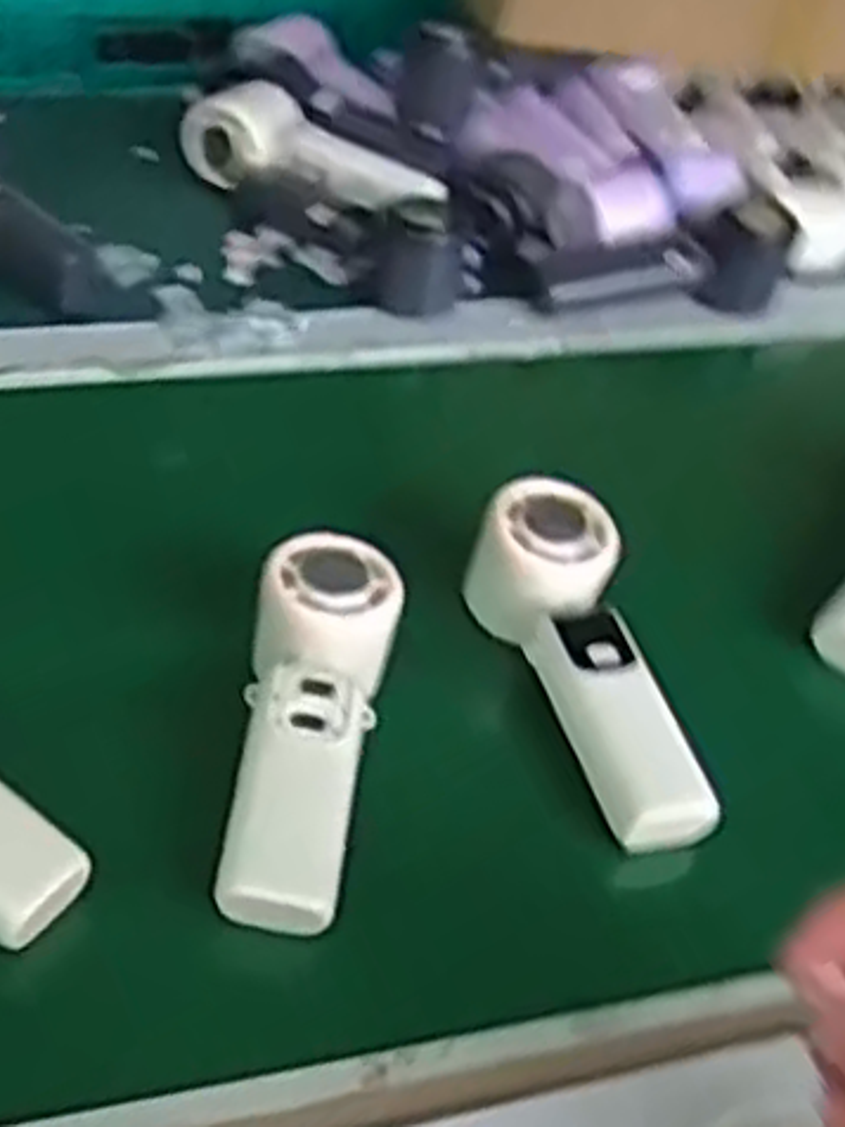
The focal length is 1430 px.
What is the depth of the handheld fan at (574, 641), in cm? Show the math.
Endpoints: (510, 482), (648, 854)
Actual size ≈ 17.0 cm
Size in the image = √((648 - 510)² + (854 - 482)²) = 397 px
Distance = focal length × actual size / size in the image = 1430 × 17.0 / 397 = 61.2 cm
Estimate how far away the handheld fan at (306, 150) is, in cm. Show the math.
Endpoints: (180, 150), (445, 185)
Actual size ≈ 17.0 cm
Size in the image = √((445 - 180)² + (185 - 150)²) = 267 px
Distance = focal length × actual size / size in the image = 1430 × 17.0 / 267 = 91.0 cm
